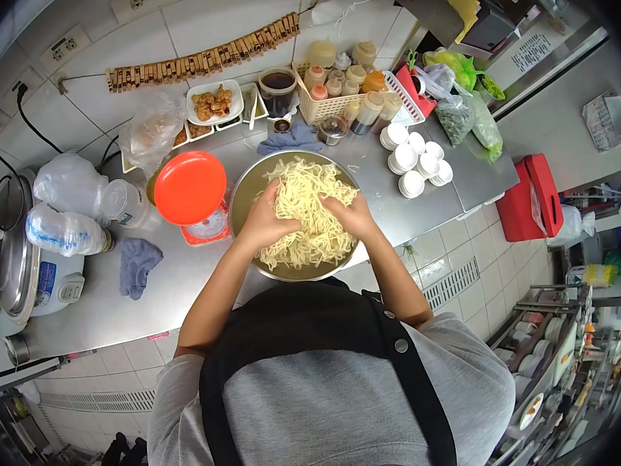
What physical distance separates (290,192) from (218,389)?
291 mm

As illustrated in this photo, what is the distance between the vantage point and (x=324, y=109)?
0.60 metres

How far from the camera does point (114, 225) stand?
541mm

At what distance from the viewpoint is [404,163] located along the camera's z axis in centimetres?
63.0

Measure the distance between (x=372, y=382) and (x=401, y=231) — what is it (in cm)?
55.4

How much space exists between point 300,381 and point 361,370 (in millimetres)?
57

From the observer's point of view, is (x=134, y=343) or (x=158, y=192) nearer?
(x=158, y=192)

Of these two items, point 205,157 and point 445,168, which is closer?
point 205,157

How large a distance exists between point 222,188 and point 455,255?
1.72 metres

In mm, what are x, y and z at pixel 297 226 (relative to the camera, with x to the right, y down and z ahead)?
(-20, -11, 371)

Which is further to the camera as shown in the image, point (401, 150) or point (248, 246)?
point (401, 150)

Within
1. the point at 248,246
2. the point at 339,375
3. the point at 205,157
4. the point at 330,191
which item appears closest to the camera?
the point at 339,375

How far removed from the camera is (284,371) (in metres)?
0.20

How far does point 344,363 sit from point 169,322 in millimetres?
544

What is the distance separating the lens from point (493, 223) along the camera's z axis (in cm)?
165.9

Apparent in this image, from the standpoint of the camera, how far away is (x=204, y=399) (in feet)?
0.59

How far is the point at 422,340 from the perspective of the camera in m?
0.24

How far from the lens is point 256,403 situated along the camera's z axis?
0.549 feet

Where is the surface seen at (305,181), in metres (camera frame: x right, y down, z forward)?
(-0.009, -0.083, 0.381)

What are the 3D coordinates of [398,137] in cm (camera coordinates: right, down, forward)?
(25.9, -28.0, 62.9)

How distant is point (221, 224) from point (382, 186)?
1.542 feet

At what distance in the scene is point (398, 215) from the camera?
2.214 feet

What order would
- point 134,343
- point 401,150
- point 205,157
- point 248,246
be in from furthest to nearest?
point 134,343
point 401,150
point 205,157
point 248,246
